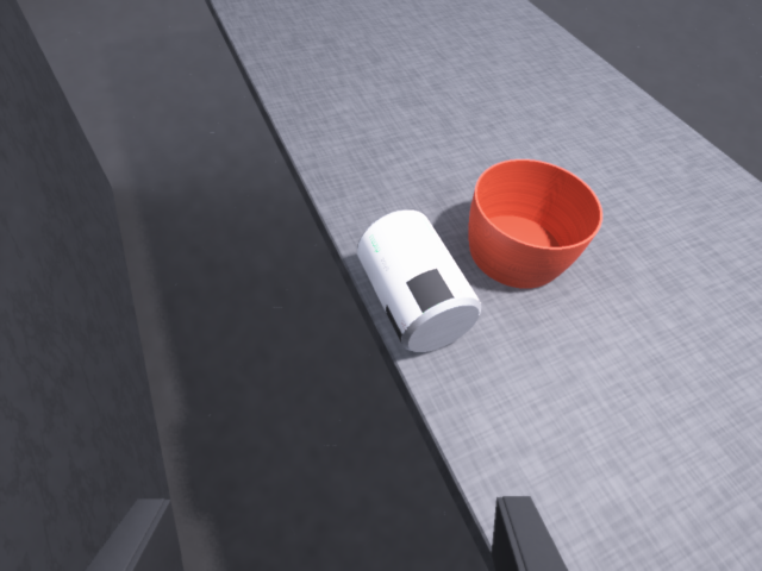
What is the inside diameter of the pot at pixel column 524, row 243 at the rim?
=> Approx. 0.115 meters
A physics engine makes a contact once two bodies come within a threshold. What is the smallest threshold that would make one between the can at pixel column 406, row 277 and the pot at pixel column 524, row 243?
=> Approx. 0.038 meters
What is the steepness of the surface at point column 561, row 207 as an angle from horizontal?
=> Approx. 82 degrees
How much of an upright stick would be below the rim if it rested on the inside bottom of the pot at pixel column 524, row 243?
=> Approx. 0.069 meters
